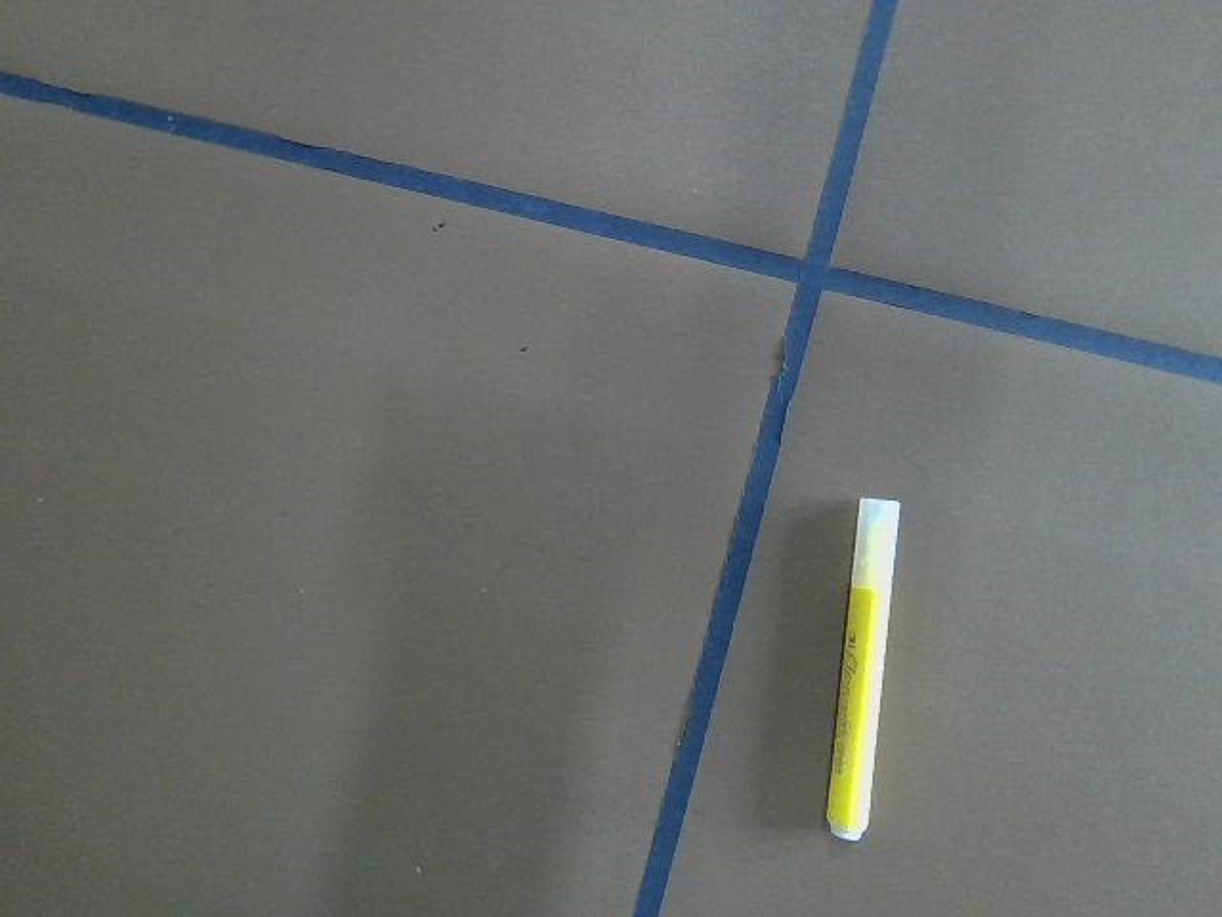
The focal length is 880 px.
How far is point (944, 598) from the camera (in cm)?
35.9
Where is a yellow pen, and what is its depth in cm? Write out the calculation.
Position in the image: (850, 784)
Edges: (845, 839), (879, 499)
Span in pixels = √((879 − 845)² + (839 − 499)²) = 342 px
Physical span ≈ 13.4 cm
Distance from the camera = focal length × physical span ÷ span in pixels = 880 × 13.4 ÷ 342 = 34.5 cm
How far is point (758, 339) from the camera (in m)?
0.370
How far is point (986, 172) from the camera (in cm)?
36.7
